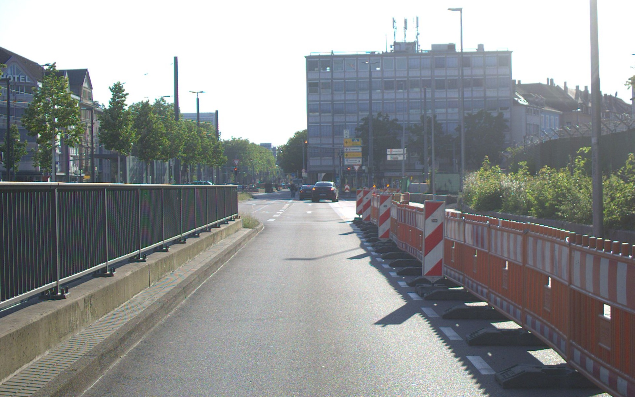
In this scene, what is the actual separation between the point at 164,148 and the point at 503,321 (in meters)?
47.6

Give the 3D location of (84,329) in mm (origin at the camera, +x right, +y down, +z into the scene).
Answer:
(-1999, 1164, 9825)

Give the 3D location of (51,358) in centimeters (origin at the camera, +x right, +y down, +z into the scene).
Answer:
(-200, 123, 861)

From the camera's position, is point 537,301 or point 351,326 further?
point 351,326

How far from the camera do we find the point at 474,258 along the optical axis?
15023mm

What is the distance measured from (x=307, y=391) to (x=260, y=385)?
390 mm

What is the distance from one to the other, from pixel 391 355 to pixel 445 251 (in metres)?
5.79

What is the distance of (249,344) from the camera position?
10533mm

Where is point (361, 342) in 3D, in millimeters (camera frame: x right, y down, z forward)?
(441, 1396, 10747)

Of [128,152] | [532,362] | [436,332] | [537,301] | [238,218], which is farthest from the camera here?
[128,152]

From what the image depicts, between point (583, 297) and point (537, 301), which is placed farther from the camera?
point (537, 301)

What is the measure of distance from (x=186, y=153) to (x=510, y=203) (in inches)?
1590

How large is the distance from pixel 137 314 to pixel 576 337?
4.92 meters

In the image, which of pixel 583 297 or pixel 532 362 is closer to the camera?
pixel 583 297

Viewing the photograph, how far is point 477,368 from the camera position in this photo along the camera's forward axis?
361 inches

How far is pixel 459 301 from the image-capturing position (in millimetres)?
14657

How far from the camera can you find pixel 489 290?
43.4 ft

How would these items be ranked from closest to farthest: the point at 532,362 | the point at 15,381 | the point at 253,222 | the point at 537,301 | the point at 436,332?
the point at 15,381, the point at 532,362, the point at 537,301, the point at 436,332, the point at 253,222

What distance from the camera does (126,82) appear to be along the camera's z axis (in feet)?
162

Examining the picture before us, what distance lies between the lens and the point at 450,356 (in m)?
9.87

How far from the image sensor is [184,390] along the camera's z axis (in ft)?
27.3

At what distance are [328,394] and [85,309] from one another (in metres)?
2.80

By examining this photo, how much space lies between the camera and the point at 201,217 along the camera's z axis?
71.7 feet
